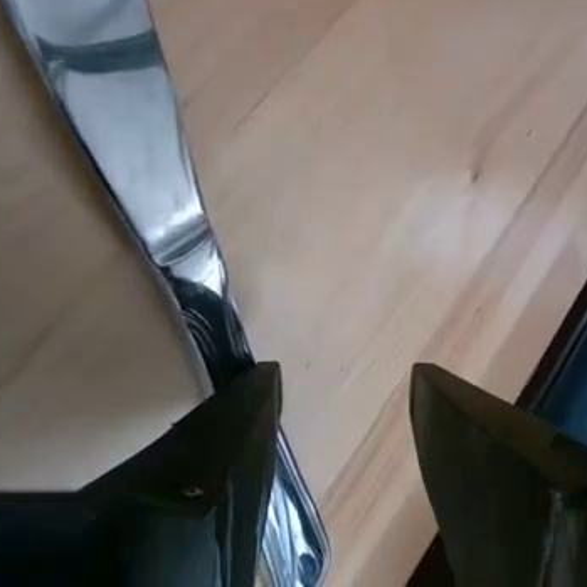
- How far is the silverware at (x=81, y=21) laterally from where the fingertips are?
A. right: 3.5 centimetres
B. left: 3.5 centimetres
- B
